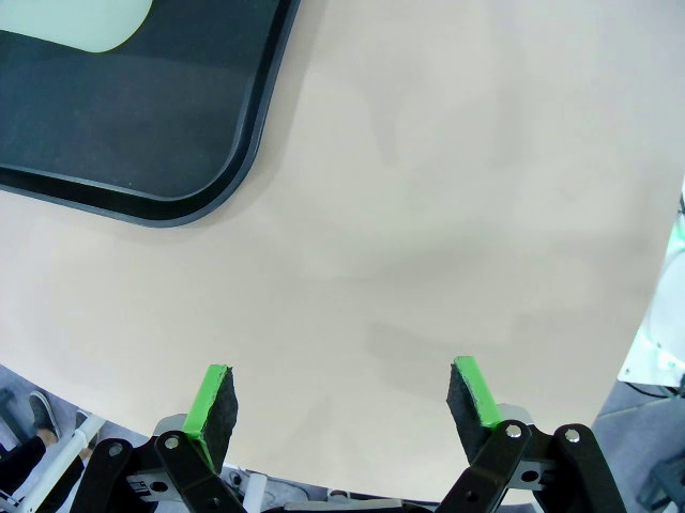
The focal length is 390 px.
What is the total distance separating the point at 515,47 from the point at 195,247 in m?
0.227

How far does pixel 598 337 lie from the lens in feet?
0.761

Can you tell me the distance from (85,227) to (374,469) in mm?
260

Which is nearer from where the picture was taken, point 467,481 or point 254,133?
point 467,481

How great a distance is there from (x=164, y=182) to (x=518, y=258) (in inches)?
8.49

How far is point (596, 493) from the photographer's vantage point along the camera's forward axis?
64mm

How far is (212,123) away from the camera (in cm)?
20.0

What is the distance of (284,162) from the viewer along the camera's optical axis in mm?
207

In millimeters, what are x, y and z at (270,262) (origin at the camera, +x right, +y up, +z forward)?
(-41, 0, 219)

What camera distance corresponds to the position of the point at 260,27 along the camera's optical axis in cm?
18.8

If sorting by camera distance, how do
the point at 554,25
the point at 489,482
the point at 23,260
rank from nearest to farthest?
the point at 489,482, the point at 554,25, the point at 23,260

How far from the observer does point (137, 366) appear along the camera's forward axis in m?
0.235

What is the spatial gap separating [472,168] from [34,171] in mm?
286

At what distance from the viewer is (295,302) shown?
22.4 cm

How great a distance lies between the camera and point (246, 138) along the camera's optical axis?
199 millimetres

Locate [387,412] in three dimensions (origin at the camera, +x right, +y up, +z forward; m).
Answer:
(0.031, -0.098, 0.241)

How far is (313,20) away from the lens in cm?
18.9

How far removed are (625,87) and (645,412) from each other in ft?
5.418

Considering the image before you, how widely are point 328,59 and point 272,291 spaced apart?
5.37 inches

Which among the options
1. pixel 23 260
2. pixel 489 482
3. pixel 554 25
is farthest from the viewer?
pixel 23 260

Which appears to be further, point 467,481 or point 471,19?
point 471,19

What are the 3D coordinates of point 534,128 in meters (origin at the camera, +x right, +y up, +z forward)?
(0.115, 0.080, 0.202)
